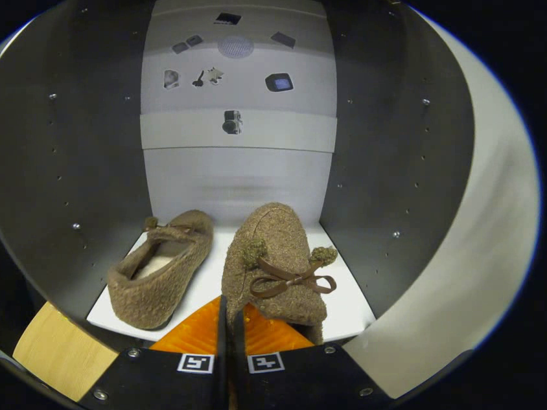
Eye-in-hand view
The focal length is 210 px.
What's nearer the camera in this picture, the open shoe cabinet located at x=67, y=163 or the spot at x=296, y=344? Return JSON. Answer: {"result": "spot at x=296, y=344"}
Is the white shelf located at x=210, y=280 less than 5 in from the camera? Return JSON. Answer: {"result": false}
Need depth of the white back panel located at x=275, y=131 from the camera. I need it in inches. Return JSON. Answer: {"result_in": 13}
What's the range from the camera to the spot at x=244, y=206? I need it in inches. Return JSON. Answer: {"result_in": 15}
Estimate the distance from the camera to the spot at x=336, y=280. I need it in inches. Return JSON. Answer: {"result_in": 10}
For this photo, is the spot at x=205, y=335 or the spot at x=264, y=78 closer to the camera? Return JSON. Answer: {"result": "spot at x=205, y=335"}
